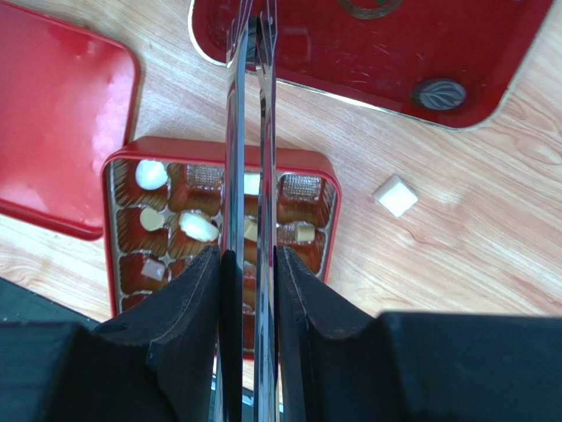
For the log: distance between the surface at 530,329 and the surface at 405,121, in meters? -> It's about 0.304 m.
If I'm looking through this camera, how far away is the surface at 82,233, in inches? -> About 14.0 in.
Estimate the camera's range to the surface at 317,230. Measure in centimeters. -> 30.7 cm.
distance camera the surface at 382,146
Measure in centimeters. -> Depth: 32.5 cm.
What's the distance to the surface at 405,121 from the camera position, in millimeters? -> About 317 mm.
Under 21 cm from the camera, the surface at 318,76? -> no
